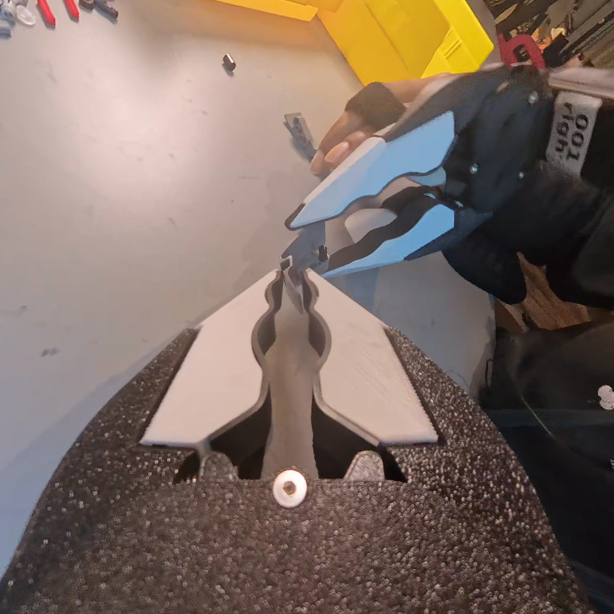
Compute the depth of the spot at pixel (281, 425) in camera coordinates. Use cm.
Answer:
Roughly 16.0 cm.
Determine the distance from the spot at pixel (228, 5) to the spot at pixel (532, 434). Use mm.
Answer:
I get 450 mm.
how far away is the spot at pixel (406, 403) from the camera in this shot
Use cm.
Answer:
About 7.3 cm.
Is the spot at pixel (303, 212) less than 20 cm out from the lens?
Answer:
Yes
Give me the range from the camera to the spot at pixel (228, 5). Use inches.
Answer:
Somewhere near 10.4 in.
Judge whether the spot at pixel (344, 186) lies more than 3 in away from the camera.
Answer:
Yes
